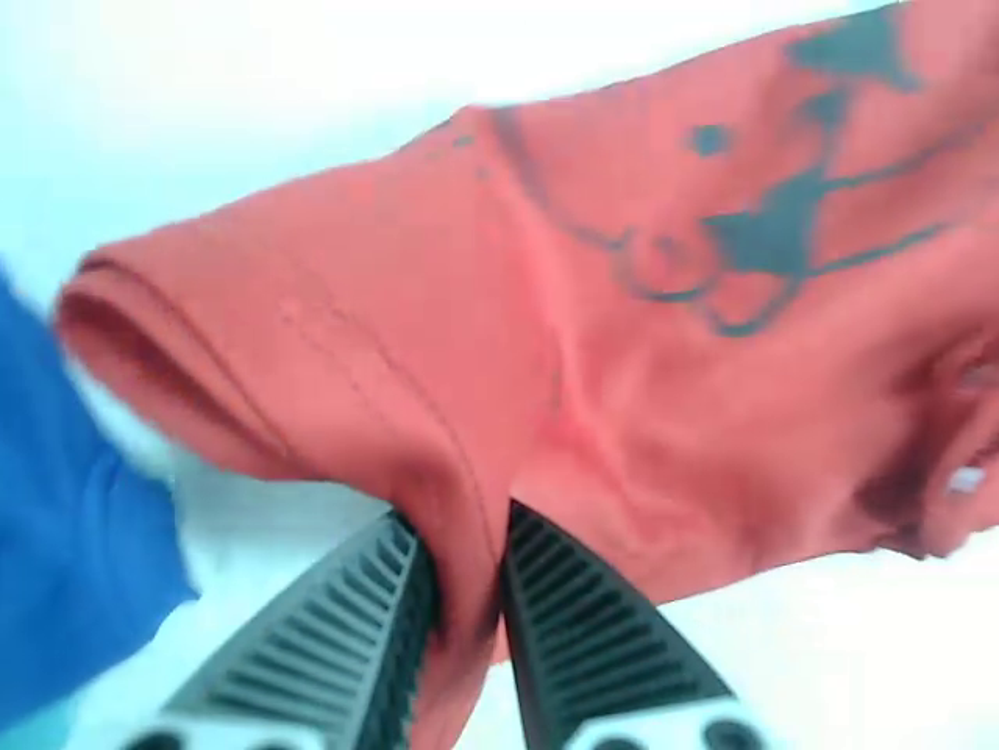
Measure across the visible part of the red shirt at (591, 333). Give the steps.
Real size: about 13.2 cm
Endpoints: (505, 108), (691, 594)
Apparent size = sqrt((691 - 505)^2 + (594 - 108)^2) = 520 px
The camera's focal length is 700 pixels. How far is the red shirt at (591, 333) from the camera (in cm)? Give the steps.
Distance from the camera = focal length * real size / apparent size = 700 * 13.2 / 520 = 17.8 cm
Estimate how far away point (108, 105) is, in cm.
19.2
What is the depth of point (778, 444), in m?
0.17
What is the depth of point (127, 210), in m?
0.20
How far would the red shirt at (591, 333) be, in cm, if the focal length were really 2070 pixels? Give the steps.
Distance from the camera = focal length * real size / apparent size = 2070 * 13.2 / 520 = 52.5 cm
